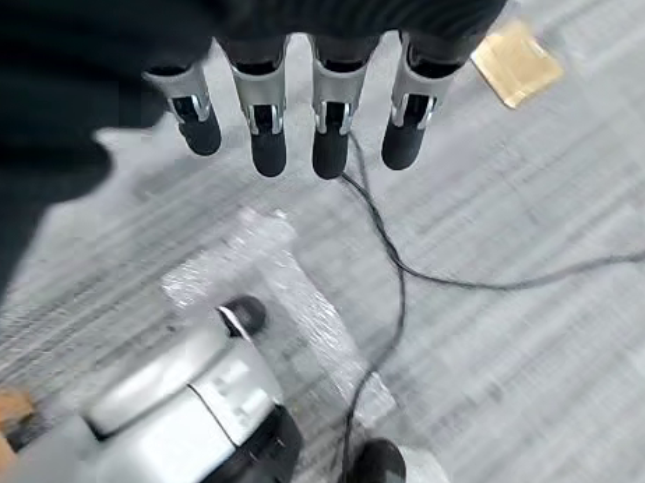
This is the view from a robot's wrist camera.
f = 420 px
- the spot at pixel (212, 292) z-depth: 584 mm
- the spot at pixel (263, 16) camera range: 73 mm
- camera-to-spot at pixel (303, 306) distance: 607 mm
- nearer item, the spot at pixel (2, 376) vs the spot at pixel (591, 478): the spot at pixel (2, 376)
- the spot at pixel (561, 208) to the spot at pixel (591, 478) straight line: 399 mm
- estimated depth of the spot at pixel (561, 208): 700 mm
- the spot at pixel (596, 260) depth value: 691 mm
